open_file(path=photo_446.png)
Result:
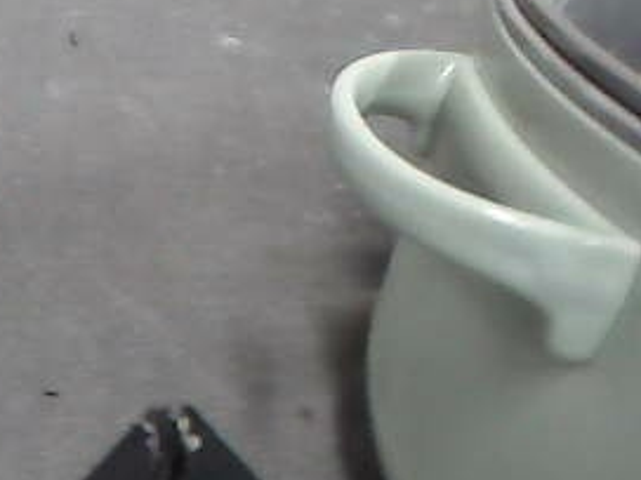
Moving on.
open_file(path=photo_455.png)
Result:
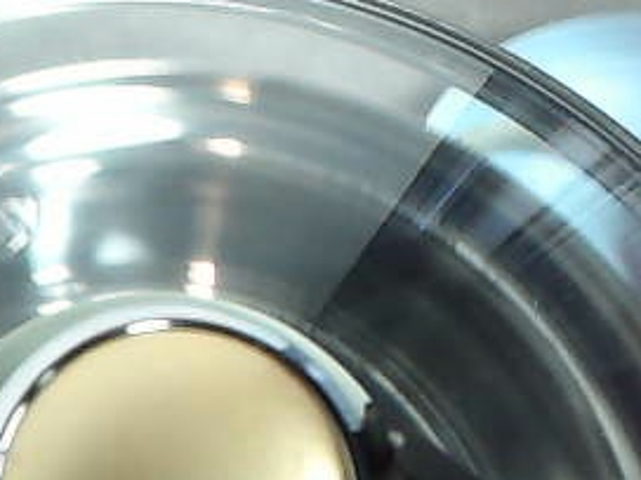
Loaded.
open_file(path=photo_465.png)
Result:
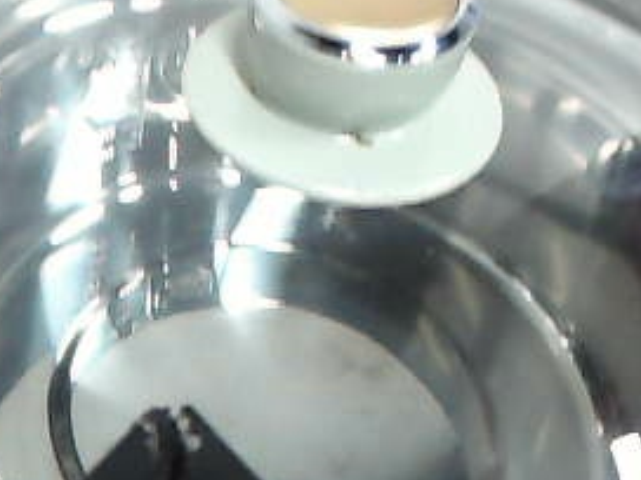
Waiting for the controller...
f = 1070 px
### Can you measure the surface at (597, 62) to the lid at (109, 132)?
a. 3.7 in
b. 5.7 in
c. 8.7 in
b

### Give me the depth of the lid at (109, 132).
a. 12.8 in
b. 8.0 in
a

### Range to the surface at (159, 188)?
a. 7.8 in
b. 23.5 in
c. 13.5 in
c

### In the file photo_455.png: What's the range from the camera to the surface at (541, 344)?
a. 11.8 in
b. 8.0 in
b

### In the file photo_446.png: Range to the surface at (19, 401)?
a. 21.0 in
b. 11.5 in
b

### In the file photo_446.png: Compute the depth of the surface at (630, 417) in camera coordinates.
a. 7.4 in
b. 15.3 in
a

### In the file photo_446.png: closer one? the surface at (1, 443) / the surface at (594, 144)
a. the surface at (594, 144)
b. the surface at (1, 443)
a

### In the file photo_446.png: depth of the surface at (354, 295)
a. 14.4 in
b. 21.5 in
a

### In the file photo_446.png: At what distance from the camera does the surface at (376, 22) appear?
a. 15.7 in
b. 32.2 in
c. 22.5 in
c

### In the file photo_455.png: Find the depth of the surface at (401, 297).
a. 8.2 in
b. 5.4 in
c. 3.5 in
a

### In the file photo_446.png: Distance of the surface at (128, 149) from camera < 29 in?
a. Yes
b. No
a

